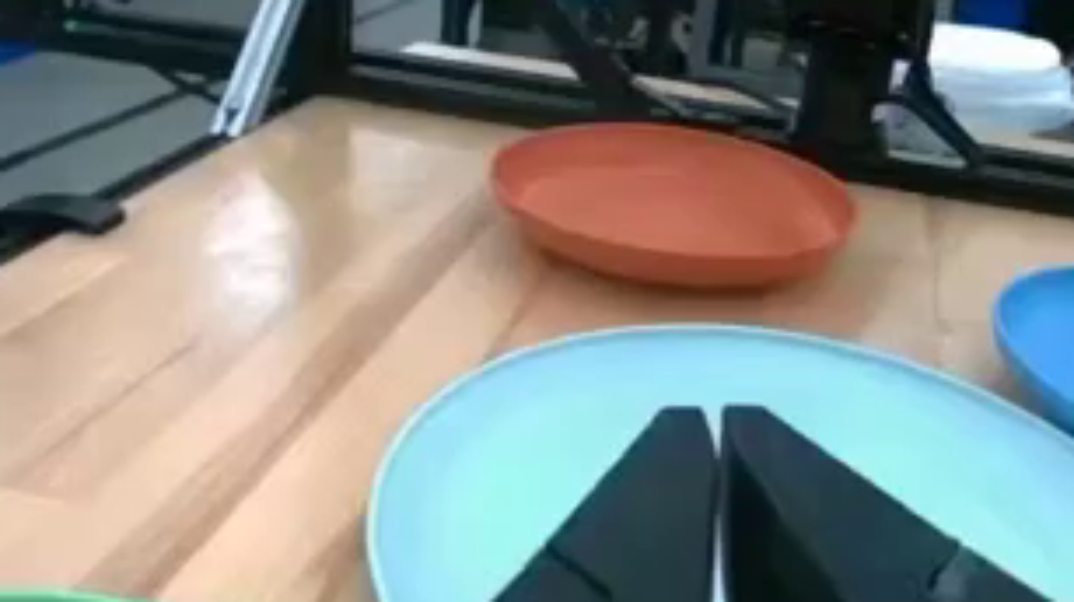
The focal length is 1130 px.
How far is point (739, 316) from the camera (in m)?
0.53
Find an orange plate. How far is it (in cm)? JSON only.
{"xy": [676, 208], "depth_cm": 63.5}
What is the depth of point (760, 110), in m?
0.79
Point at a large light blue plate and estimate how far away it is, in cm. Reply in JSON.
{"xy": [512, 442], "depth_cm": 39.3}
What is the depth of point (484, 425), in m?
0.40
